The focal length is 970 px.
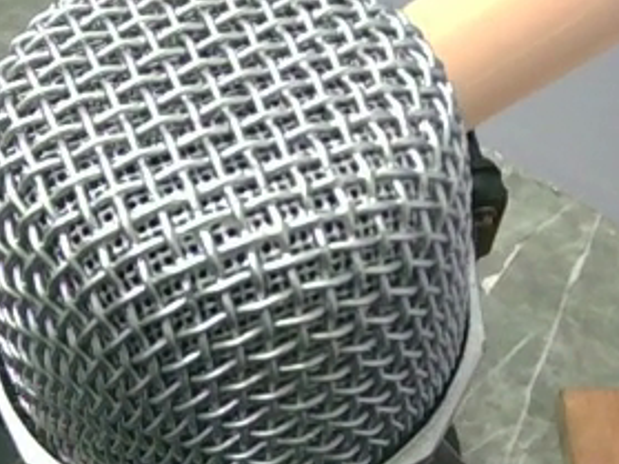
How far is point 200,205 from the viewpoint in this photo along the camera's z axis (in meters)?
0.075

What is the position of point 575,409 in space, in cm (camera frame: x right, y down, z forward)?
(14.8, 9.9, 53.3)

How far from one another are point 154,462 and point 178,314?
0.017m

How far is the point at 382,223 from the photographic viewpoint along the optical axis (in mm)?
78

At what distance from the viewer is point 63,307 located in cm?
7.8

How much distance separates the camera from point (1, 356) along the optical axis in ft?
0.297

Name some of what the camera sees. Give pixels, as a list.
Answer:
- silver-mesh microphone (218, 229)

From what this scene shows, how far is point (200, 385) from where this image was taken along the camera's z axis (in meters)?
0.079

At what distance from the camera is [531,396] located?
0.548 metres

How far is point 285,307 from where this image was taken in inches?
3.02

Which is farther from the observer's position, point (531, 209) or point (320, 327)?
point (531, 209)

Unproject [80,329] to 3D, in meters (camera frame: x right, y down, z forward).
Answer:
(-0.019, 0.008, 0.077)

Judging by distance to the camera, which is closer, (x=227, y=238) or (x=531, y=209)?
(x=227, y=238)

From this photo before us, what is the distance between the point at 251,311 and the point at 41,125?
0.023m

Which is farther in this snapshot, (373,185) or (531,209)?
(531,209)

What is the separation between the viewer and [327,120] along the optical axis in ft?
0.261

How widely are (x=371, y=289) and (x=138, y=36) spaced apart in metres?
0.028
